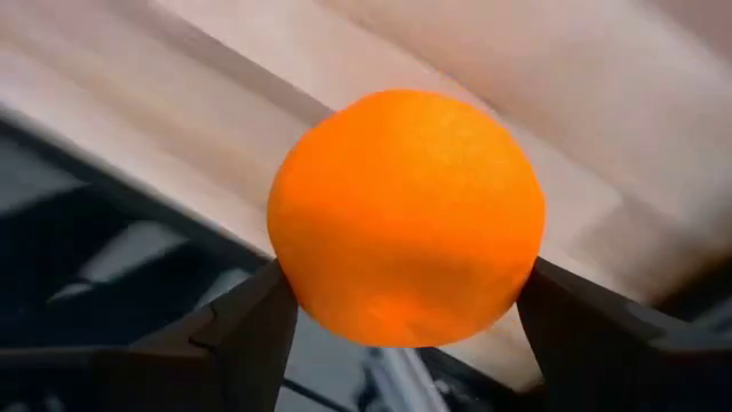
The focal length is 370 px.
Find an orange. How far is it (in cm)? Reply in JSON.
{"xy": [406, 218], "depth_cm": 8.2}
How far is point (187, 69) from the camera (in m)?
0.15
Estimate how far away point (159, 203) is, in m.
0.20
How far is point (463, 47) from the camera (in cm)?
13.3
